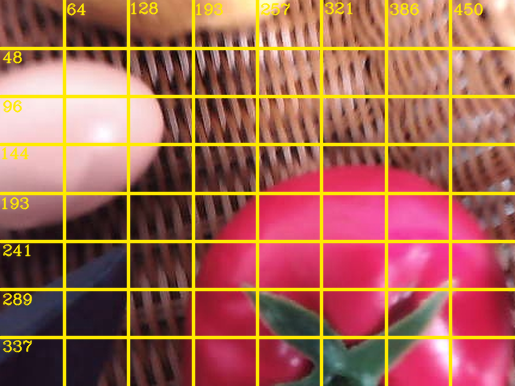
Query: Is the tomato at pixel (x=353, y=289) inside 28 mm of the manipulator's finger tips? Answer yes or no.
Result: yes
